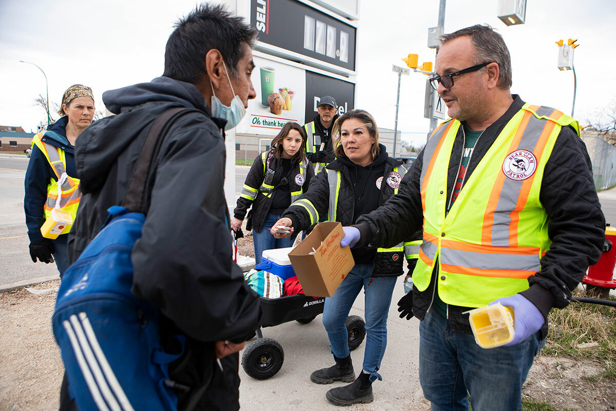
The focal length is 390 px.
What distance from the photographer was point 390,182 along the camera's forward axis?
2959 millimetres

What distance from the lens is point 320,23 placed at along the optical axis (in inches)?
260

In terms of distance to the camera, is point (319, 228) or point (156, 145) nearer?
point (156, 145)

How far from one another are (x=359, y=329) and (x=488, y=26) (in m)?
2.78

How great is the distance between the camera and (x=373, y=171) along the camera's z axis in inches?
119

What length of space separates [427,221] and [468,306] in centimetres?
45

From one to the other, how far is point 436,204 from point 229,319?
1238 mm

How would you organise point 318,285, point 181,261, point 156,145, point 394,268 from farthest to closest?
point 394,268 > point 318,285 > point 156,145 > point 181,261

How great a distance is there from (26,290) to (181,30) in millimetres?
4779

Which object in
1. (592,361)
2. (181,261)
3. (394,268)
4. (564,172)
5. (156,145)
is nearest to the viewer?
(181,261)

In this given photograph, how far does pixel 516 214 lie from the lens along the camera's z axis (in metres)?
1.60

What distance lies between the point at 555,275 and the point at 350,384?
6.31ft

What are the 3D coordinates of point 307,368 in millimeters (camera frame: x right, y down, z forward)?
(-2, 1410, 3373)

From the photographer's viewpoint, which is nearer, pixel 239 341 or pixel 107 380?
pixel 107 380

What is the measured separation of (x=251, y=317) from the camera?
1.01 metres

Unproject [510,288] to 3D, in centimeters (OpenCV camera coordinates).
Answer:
(83, 34, 159)

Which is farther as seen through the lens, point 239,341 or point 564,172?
point 564,172

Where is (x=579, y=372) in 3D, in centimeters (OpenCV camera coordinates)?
(228, 140, 326)

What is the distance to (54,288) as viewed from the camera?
15.6ft

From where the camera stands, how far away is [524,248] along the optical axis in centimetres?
159

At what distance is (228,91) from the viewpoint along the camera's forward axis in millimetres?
1384

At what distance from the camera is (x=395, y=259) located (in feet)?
9.25

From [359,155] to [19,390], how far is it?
3031 millimetres
